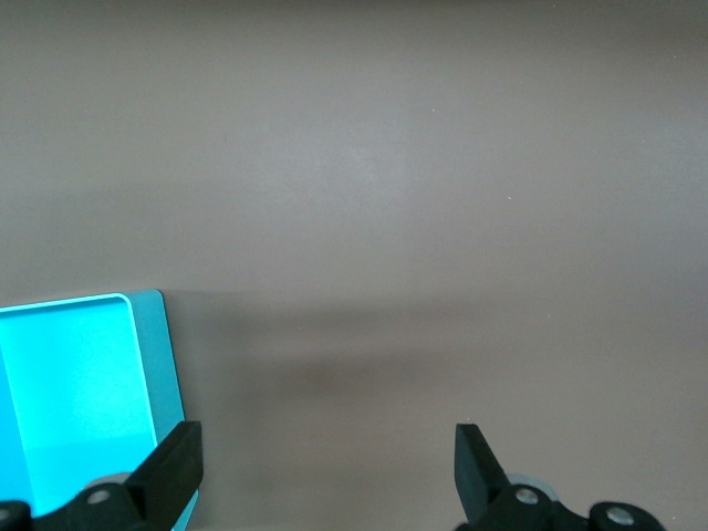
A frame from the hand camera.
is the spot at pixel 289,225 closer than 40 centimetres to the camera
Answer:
no
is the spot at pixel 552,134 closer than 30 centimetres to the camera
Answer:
no
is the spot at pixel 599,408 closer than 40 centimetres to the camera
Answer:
no
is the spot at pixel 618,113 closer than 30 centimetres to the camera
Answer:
no
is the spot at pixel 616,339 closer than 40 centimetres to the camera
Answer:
no
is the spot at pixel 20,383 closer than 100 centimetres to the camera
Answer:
yes
